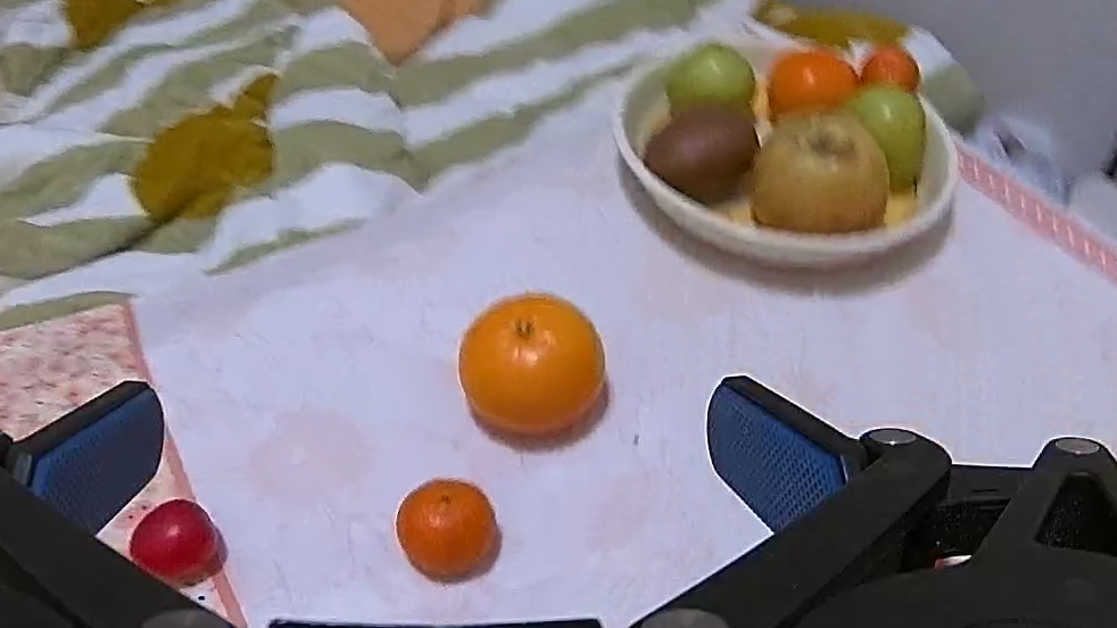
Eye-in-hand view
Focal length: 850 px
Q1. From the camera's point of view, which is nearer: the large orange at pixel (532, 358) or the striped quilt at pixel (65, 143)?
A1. The large orange, by the look of it.

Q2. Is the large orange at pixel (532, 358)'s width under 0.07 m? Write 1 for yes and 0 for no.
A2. 1

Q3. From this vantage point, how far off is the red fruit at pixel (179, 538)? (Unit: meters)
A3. Maybe 0.292 m.

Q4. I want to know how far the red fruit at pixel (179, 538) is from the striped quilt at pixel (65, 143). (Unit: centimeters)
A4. About 65.1 cm, straight-line.

